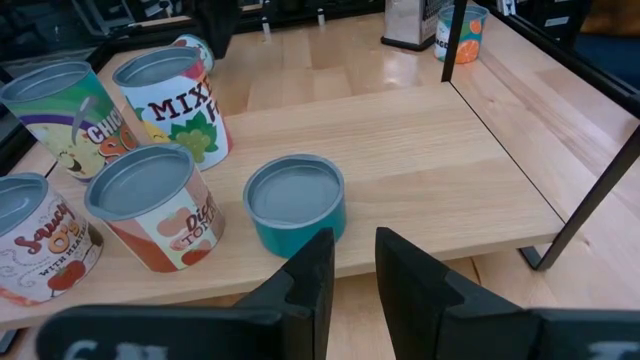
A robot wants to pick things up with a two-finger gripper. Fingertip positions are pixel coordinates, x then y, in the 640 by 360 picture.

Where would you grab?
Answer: [[98, 251], [222, 178]]

